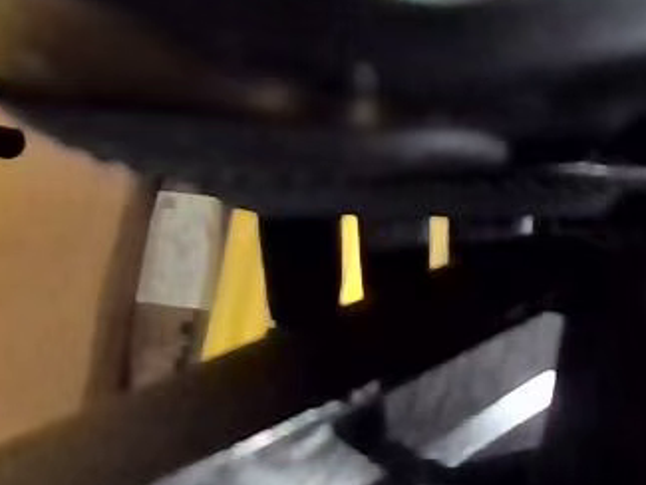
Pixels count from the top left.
In terms of distance to the camera, which is greater: the surface at column 163, row 6 or the surface at column 70, row 466? surface at column 70, row 466
Guess how far the surface at column 301, row 462 is from the lens. Report lengths in cm. 7.2
please estimate depth for the surface at column 565, row 422
Report lengths in cm. 5.6
For this image, determine the depth of the surface at column 525, row 356. Report lengths in cm. 7.8
What is the depth value of the surface at column 440, row 18, in cm? 4.5
Say the depth of the surface at column 402, row 148. Report lengths in cm. 5.1
How far are the surface at column 525, row 356 and the surface at column 402, row 148 from each other, in cm? 4.1
